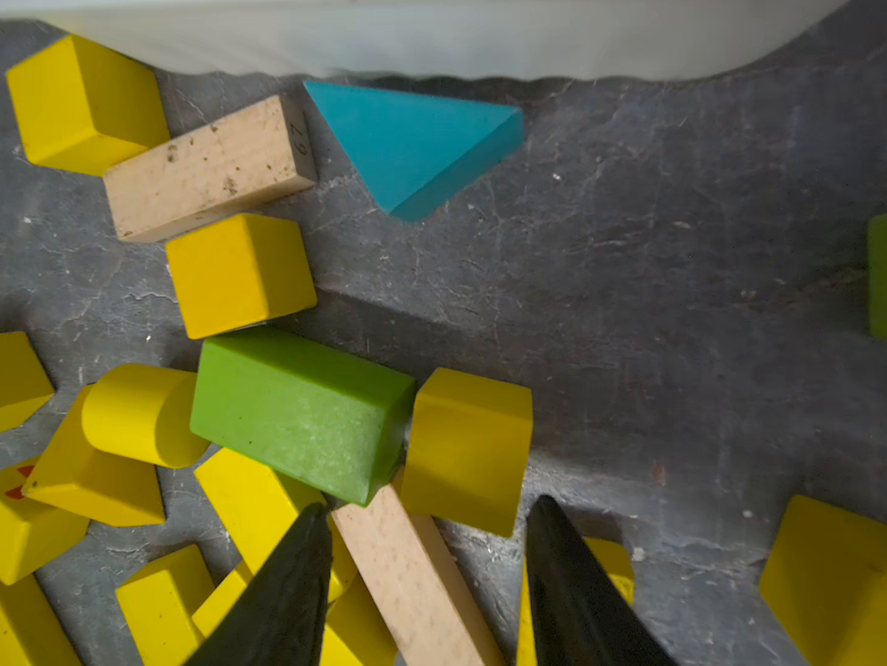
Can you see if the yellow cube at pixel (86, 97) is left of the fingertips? yep
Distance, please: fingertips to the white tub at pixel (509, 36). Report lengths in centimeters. 10.8 cm
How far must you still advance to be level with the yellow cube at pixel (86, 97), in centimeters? 7.8 cm
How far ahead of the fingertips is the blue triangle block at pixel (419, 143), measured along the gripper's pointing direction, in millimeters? 46 mm
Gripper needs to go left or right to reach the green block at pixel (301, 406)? left
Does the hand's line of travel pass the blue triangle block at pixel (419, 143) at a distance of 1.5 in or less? nope
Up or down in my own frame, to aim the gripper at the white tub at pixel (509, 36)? up
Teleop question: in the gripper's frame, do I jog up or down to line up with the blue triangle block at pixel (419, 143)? up
